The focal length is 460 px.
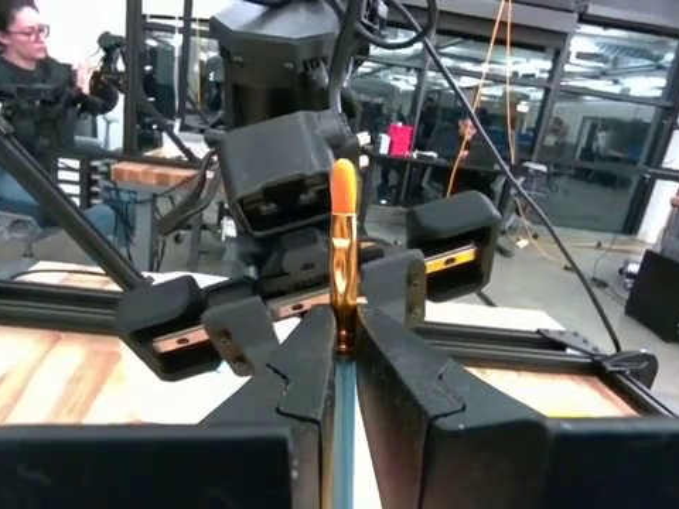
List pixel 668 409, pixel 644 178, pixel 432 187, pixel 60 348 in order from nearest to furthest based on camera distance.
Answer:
pixel 60 348
pixel 668 409
pixel 432 187
pixel 644 178

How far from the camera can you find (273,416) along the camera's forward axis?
0.196 feet

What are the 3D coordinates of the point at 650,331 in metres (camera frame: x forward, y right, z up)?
(3.072, 1.986, -0.494)

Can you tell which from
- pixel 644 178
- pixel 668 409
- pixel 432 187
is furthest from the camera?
pixel 644 178

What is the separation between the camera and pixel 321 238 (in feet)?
0.725

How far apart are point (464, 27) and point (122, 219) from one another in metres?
3.801

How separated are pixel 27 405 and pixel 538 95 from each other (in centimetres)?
491.6

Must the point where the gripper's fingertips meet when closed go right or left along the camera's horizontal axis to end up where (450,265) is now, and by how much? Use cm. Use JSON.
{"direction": "right", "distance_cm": 5.2}

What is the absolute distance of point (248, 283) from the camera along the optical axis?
217 millimetres

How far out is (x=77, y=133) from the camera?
1555mm

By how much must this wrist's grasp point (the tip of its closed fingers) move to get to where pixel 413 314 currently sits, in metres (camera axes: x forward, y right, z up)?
(0.123, 0.033, -0.012)

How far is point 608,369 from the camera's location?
54.7 centimetres

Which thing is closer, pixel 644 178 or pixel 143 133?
pixel 143 133

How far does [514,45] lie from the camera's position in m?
4.318

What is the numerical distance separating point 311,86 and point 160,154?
1482mm

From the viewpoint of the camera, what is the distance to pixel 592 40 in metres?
4.459

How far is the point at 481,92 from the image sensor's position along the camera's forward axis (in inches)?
172.75

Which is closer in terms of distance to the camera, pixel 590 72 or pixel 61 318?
pixel 61 318

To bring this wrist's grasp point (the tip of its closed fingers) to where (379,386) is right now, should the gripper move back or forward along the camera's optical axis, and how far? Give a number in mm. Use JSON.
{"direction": "back", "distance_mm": 22}

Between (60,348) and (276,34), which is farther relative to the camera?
(60,348)

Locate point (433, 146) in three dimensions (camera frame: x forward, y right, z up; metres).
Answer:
(4.249, 0.848, 0.986)

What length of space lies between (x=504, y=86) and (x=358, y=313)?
4.845 metres

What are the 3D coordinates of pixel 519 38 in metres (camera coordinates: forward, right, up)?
(4.298, 1.647, 1.979)

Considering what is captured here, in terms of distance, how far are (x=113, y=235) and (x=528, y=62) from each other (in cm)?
415.6

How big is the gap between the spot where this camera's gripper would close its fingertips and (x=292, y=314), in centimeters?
12.2

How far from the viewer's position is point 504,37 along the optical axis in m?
4.261

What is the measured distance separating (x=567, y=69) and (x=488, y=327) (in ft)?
15.572
